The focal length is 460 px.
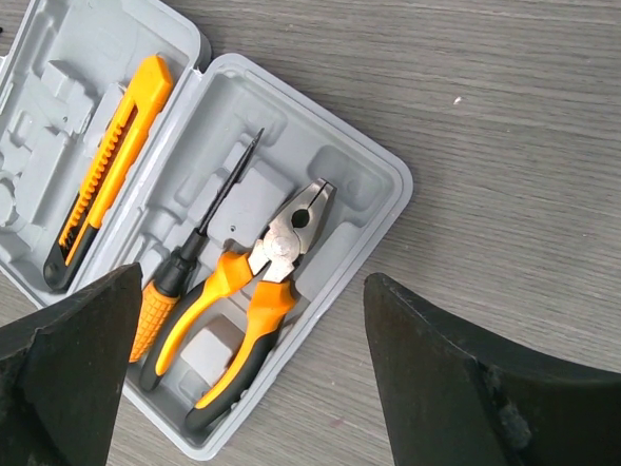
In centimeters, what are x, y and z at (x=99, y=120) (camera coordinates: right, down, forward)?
(-12.4, -6.6, 25.5)

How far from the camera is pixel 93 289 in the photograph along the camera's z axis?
0.376ft

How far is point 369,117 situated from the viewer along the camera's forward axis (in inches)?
9.14

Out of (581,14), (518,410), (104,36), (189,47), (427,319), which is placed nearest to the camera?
(518,410)

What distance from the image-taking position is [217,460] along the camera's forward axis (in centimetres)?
27.8

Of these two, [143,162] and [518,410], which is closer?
[518,410]

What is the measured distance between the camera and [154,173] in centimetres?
24.2

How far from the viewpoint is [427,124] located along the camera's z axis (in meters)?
0.225

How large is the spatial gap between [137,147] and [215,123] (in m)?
0.046

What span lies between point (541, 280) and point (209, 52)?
0.200 meters

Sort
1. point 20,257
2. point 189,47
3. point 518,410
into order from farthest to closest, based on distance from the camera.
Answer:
point 20,257 > point 189,47 > point 518,410

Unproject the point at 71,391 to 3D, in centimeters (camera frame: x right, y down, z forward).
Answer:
(-5.0, 3.3, 9.1)

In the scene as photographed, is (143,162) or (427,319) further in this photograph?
(143,162)

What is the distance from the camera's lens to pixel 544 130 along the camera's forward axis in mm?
212

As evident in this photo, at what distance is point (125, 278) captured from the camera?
130mm

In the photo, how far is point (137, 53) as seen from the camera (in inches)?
10.16

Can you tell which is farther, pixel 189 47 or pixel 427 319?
pixel 189 47

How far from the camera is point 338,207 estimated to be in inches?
9.11

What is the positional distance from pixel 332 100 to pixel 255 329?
0.124m

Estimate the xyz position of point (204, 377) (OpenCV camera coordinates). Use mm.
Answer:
(-60, 81, 251)

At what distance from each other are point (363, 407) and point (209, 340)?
0.090 m

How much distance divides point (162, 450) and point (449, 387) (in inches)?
10.29

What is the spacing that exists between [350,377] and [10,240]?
0.242 metres
